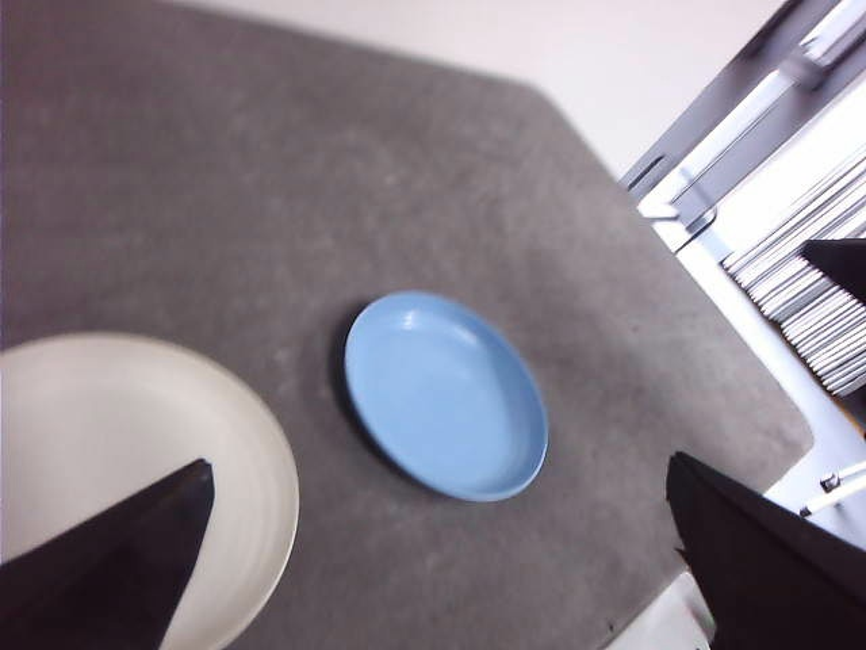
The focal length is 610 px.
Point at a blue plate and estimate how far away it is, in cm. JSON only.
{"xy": [447, 396], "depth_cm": 53.6}
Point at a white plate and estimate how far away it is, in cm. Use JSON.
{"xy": [106, 412], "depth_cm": 37.8}
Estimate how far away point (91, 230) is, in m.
0.447
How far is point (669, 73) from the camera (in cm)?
135.5
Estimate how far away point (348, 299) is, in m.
0.549
